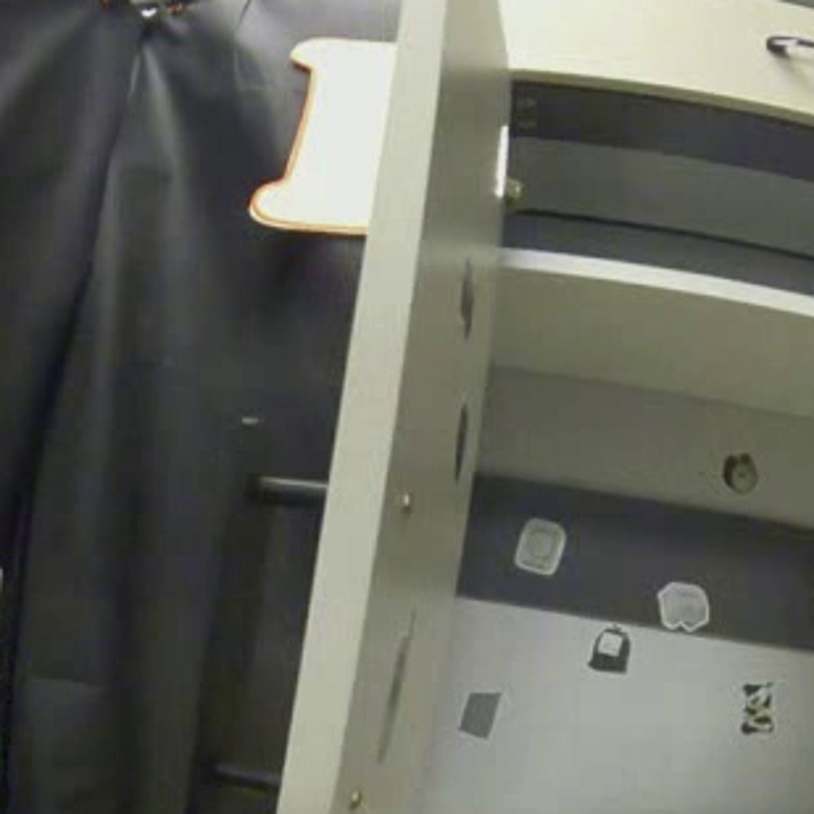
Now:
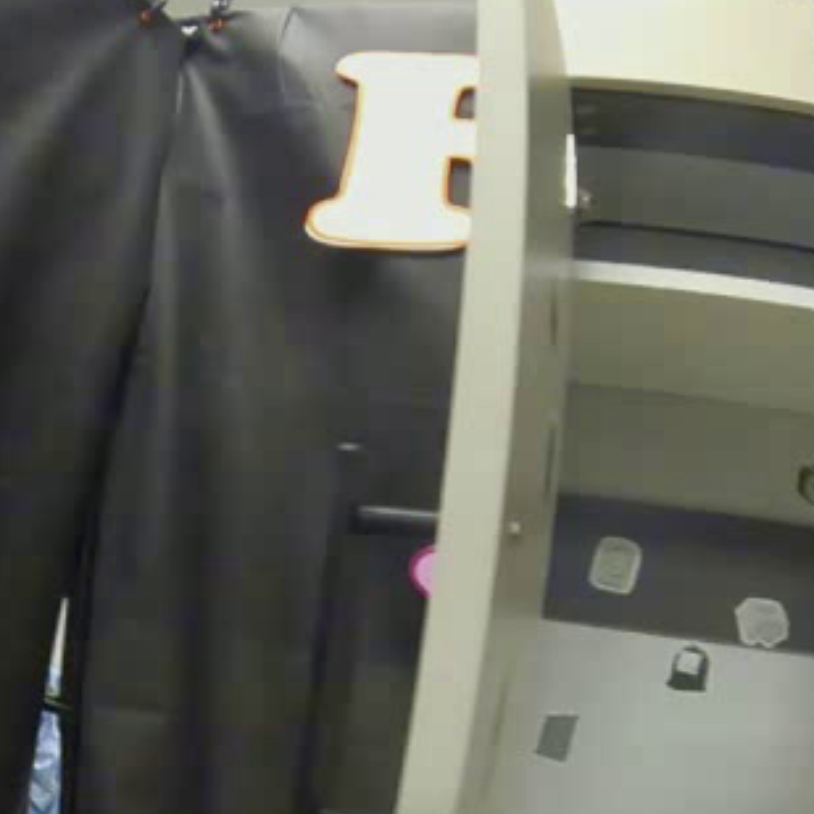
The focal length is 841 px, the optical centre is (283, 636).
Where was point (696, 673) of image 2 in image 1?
[617, 654]
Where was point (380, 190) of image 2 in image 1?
[323, 175]
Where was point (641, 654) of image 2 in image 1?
[563, 635]
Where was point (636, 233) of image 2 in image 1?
[577, 224]
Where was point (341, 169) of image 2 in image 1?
[287, 153]
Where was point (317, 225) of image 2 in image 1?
[260, 207]
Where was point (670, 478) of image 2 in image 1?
[597, 463]
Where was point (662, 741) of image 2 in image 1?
[584, 721]
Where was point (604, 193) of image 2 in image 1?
[538, 183]
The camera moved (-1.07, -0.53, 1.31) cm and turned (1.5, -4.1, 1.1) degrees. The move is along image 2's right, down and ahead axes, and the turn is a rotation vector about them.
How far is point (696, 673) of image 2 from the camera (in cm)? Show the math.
Match in image 1: (617, 654)
Lens distortion: too large to triangulate
Estimated depth ~ 64.7 cm
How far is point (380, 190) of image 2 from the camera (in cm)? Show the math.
Match in image 1: (323, 175)
Lens distortion: too large to triangulate
Estimated depth ~ 74.9 cm
